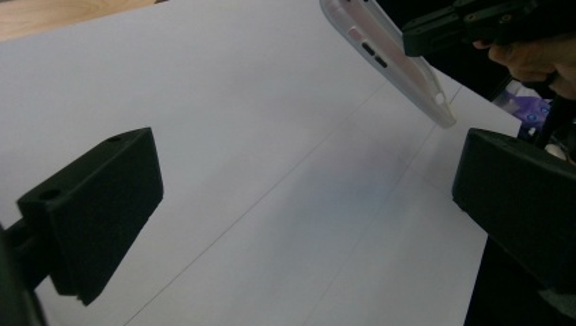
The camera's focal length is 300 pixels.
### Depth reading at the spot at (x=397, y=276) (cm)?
I'd estimate 26.1 centimeters.

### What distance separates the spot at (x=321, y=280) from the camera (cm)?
Its depth is about 24.1 centimeters.

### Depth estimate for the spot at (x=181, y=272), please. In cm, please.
Around 21.6 centimeters.

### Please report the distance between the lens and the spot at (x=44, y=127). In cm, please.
Its depth is about 25.3 centimeters.

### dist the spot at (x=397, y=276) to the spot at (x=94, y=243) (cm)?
~25.6 centimeters

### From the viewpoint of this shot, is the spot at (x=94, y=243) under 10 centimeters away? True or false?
true

